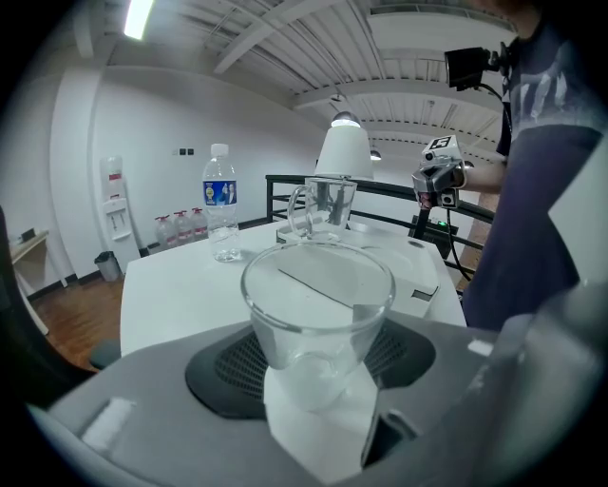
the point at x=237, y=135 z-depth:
1.932 metres
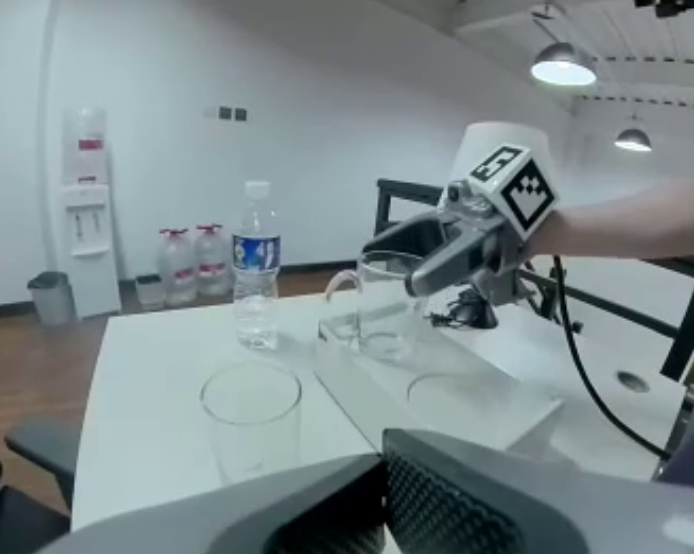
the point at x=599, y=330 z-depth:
2.792 metres
